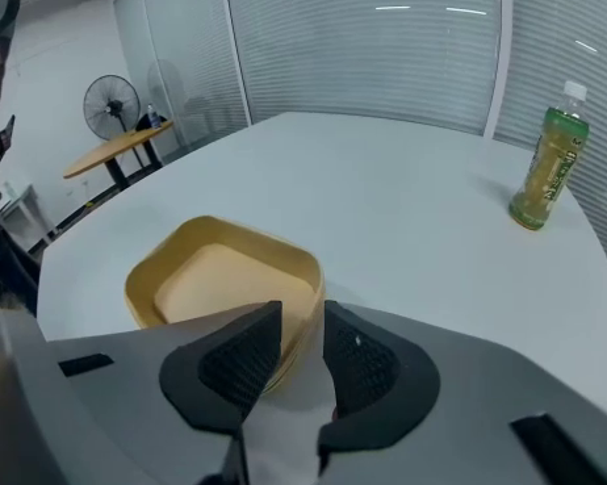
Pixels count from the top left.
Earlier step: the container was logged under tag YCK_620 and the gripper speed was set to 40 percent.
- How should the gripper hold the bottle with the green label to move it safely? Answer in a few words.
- Gently around its middle, kept upright
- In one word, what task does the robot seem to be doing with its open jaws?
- Grasping
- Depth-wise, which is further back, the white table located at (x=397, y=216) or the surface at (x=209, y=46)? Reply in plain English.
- It's the surface at (x=209, y=46).
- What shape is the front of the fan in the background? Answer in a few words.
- Round, like a circle
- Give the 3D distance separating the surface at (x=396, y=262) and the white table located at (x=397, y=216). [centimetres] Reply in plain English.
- 7.5 cm
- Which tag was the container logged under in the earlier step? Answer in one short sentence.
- The container was logged under tag YCK_620.
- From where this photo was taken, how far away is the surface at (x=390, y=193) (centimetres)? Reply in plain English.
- I'd estimate 27.8 cm.
